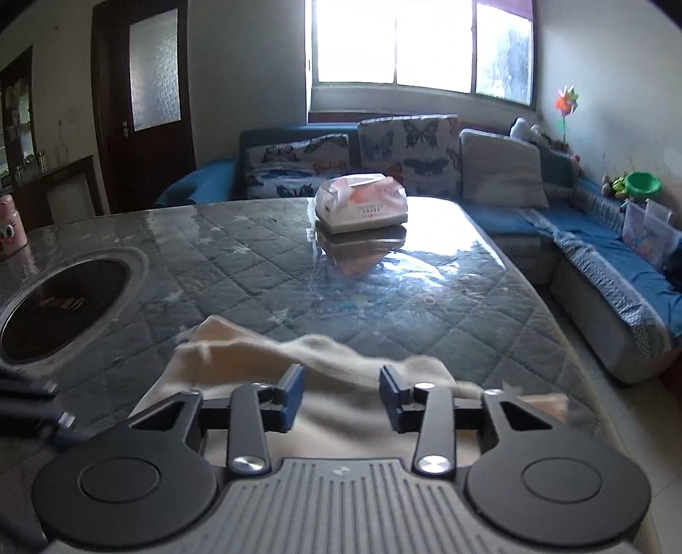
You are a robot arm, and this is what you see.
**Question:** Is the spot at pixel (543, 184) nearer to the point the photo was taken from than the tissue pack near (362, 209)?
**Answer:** No

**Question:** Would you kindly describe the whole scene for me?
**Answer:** A robot gripper is positioned over a table with a grey quilted-pattern cover, with a light-coloured cloth lying in front of its jaws and a tissue pack farther back. Behind the table is a living room with a blue sofa, patterned cushions and a bright window. A dark door with a glass panel stands on the left.

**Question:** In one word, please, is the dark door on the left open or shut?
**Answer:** Shut

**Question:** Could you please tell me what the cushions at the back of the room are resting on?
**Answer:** The cushions are resting on the blue sofa.

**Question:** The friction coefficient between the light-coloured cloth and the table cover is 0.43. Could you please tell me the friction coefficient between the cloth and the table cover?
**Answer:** It is 0.43.

